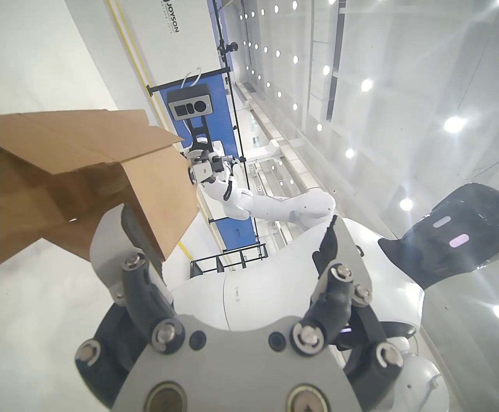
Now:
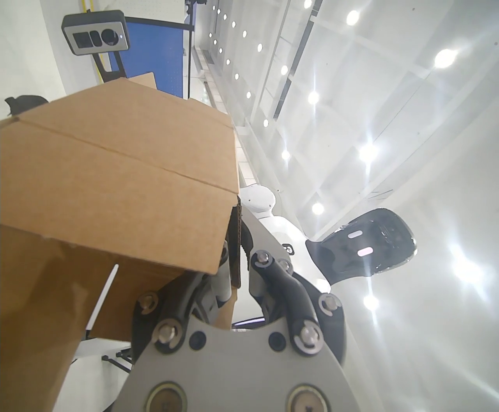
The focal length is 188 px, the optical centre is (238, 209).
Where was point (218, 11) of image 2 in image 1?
[249, 44]
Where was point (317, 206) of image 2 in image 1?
[405, 201]
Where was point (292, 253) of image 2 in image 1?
[361, 254]
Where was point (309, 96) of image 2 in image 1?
[362, 86]
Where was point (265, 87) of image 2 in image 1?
[310, 93]
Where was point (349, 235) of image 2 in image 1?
[435, 225]
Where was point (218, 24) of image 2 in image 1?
[252, 55]
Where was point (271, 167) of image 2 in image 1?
[336, 170]
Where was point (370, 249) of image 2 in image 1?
[465, 237]
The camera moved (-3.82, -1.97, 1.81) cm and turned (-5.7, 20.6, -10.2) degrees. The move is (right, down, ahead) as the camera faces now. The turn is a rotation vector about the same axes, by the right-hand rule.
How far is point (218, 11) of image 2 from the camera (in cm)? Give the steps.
In image 1: (249, 44)
Lens distortion: too large to triangulate
Depth by eye ≈ 576.2 cm
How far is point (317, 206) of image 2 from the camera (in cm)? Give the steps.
In image 1: (405, 201)
Lens distortion: too large to triangulate
Depth by eye ≈ 496.6 cm
